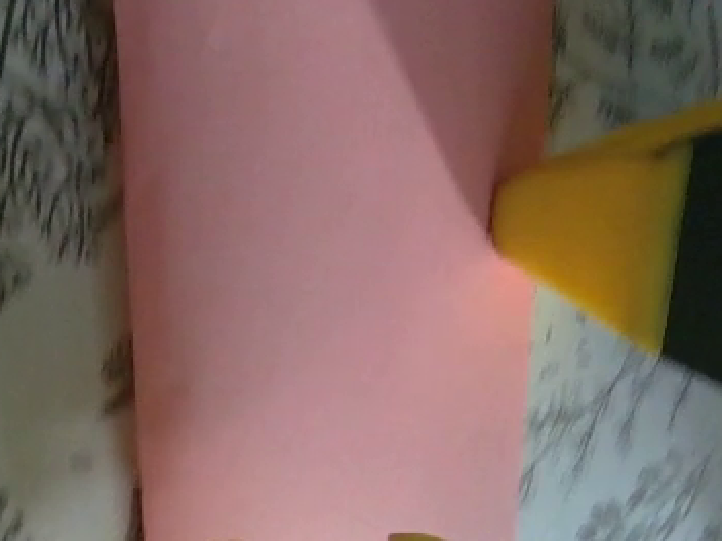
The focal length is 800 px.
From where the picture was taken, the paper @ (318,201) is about 124mm away.
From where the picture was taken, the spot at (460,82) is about 143mm away.
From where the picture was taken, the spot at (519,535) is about 191mm away.
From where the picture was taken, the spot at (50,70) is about 90mm away.
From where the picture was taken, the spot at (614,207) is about 134mm away.
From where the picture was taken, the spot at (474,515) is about 173mm away.
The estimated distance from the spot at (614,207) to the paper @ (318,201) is 49mm.
